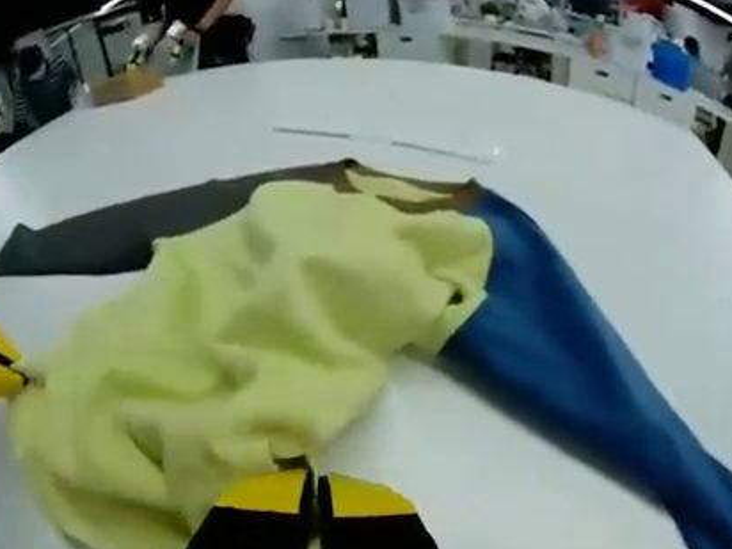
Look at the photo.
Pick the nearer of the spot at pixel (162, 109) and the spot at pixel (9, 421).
The spot at pixel (9, 421).
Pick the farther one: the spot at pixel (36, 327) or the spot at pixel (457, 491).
The spot at pixel (36, 327).
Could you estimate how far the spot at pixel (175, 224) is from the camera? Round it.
Approx. 30cm.
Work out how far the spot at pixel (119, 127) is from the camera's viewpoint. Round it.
Approx. 68cm.
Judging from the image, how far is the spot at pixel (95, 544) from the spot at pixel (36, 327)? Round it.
Approx. 21cm.
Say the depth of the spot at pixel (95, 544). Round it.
Approx. 9cm.
